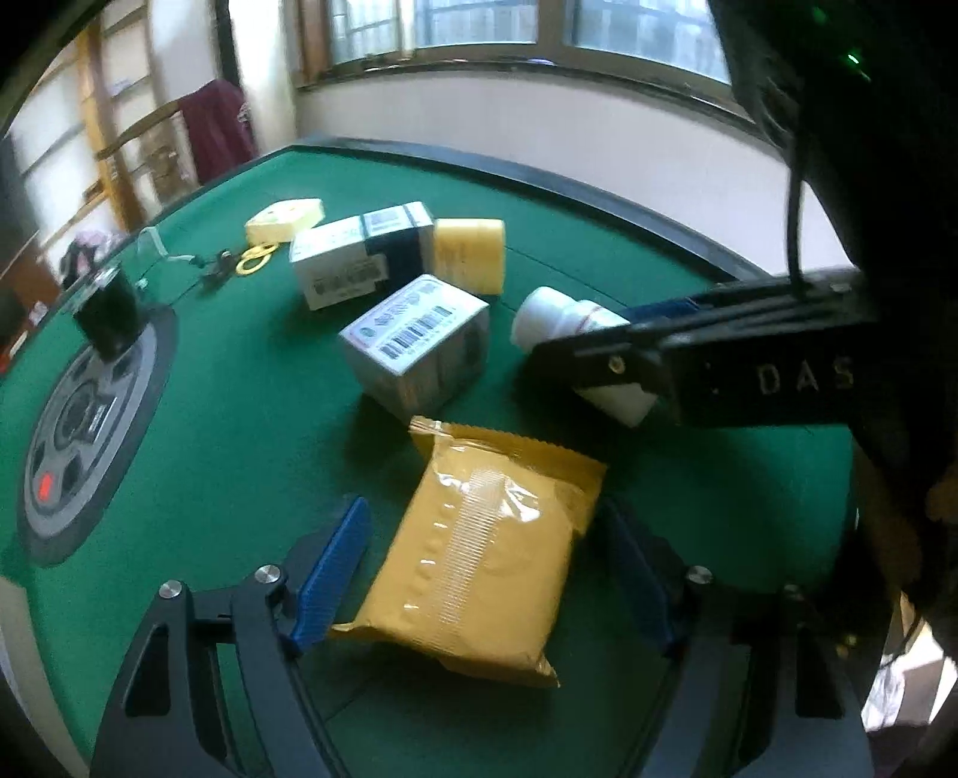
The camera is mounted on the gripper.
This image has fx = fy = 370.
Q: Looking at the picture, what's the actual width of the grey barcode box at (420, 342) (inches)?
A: approx. 2.3 in
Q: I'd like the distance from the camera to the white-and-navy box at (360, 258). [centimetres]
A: approx. 17.3 cm
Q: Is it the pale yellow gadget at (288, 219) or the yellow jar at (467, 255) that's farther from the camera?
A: the pale yellow gadget
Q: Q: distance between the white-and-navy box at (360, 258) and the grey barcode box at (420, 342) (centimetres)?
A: approx. 8.8 cm
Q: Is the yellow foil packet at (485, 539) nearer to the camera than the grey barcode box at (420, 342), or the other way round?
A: the yellow foil packet
